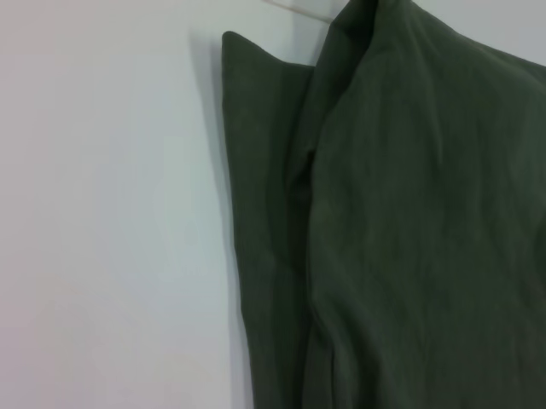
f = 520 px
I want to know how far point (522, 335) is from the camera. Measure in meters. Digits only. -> 0.24
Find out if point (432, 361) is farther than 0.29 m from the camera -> No.
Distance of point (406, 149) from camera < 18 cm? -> No.
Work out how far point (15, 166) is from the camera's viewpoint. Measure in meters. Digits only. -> 0.19
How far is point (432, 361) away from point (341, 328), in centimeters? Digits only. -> 5
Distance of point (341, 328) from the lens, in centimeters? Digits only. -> 20
